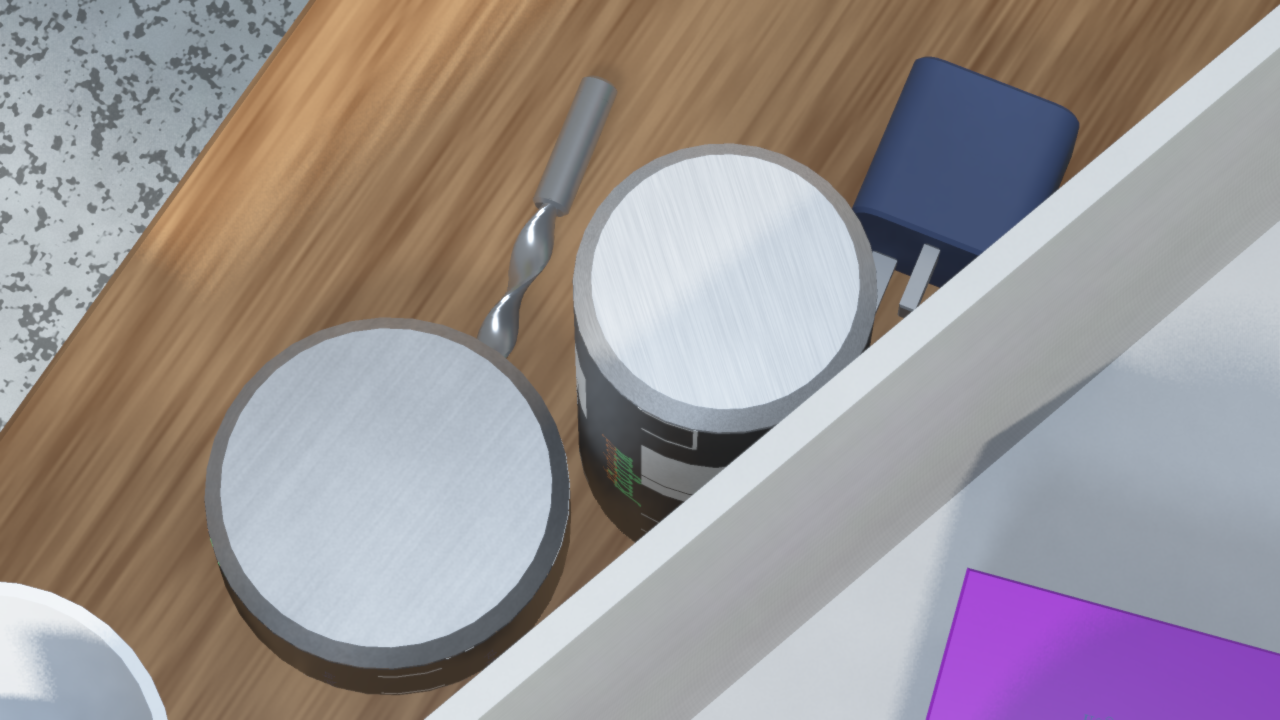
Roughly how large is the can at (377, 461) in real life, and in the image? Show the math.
True size ~ 8.8 cm
Endpoints: (335, 326), (446, 685)
Apparent size = sqrt((446 - 335)**2 + (685 - 326)**2) = 376 px
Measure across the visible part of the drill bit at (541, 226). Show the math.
True size ~ 7.3 cm
Endpoints: (492, 348), (603, 78)
Apparent size = sqrt((603 - 492)**2 + (348 - 78)**2) = 292 px
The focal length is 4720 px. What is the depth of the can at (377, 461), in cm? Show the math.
Distance from the camera = focal length * true size / apparent size = 4720 * 8.8 / 376 = 110.5 cm
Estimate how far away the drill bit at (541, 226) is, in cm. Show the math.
Distance from the camera = focal length * true size / apparent size = 4720 * 7.3 / 292 = 118.0 cm
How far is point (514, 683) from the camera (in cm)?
94.2
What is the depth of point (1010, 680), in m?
1.052
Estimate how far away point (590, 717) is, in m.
1.022
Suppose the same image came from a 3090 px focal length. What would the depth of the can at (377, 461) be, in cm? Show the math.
Distance from the camera = focal length * true size / apparent size = 3090 * 8.8 / 376 = 72.3 cm
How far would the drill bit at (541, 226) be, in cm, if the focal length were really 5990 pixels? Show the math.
Distance from the camera = focal length * true size / apparent size = 5990 * 7.3 / 292 = 149.8 cm
